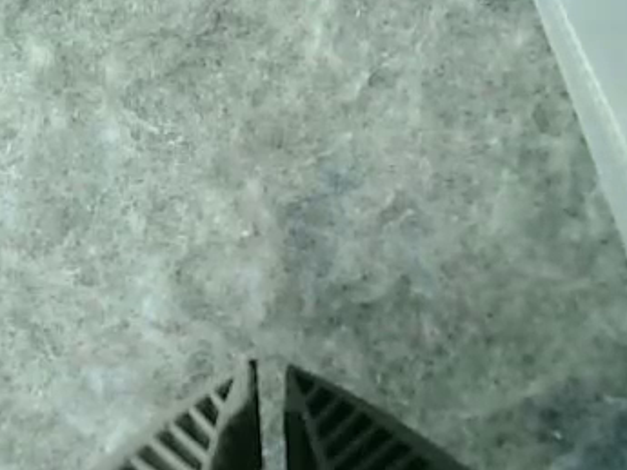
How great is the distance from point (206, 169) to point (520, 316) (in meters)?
0.064

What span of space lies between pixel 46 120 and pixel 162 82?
2.6 cm

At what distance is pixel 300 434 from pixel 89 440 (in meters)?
0.054

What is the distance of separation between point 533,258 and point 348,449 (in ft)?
0.163

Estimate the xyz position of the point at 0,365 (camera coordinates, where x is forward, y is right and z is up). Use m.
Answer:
(0.161, -0.060, -0.025)

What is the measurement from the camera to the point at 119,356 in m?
0.154

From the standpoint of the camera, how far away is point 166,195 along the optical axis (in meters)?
0.157

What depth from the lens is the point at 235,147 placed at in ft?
0.509

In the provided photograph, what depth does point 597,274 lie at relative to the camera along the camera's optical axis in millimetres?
132

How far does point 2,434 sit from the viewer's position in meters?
0.158

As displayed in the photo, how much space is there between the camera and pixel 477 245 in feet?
0.455

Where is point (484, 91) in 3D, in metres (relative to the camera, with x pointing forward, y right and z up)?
(0.143, 0.030, 0.025)

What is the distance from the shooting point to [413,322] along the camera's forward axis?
139mm

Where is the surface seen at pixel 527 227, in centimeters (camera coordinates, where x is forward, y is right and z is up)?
(13.7, 3.6, 0.1)

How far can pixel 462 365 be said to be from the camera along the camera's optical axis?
5.34 inches

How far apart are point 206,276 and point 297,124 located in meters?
0.033

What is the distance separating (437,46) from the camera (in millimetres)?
148
